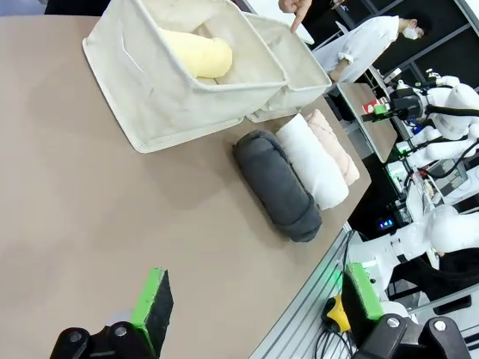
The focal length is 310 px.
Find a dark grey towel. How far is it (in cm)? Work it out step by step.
Location: (259, 155)
Edges: (246, 134), (310, 239)
Size in the image = sqrt((310 - 246)**2 + (239 - 134)**2) = 123 px
Real size ~ 20.9 cm
Distance = focal length * real size / size in the image = 310 * 20.9 / 123 = 52.7 cm
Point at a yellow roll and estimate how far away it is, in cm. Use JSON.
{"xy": [205, 57], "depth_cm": 51.5}
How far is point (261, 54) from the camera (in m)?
0.556
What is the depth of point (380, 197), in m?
1.964
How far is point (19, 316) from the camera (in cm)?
21.1
